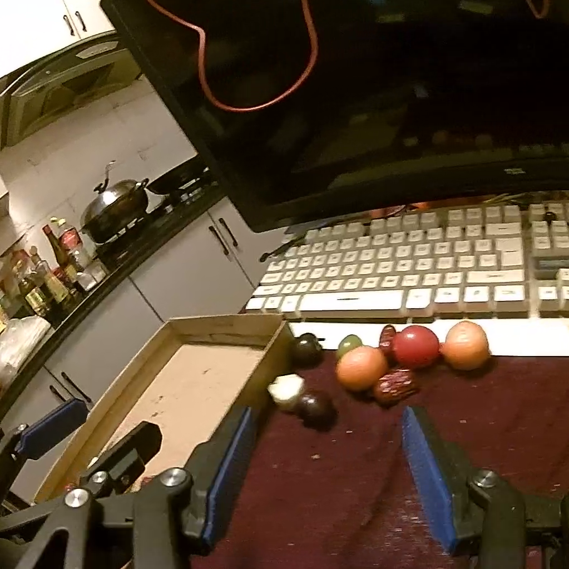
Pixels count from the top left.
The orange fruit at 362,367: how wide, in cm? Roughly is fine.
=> Best guess: 4 cm.
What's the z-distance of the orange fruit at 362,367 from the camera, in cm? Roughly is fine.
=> It's 23 cm away.
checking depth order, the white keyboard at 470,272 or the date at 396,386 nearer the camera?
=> The closer one is the date.
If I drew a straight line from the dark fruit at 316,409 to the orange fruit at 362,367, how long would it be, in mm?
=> Roughly 43 mm.
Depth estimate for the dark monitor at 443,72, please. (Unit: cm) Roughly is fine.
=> Close to 22 cm.
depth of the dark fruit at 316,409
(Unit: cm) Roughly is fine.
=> About 23 cm.
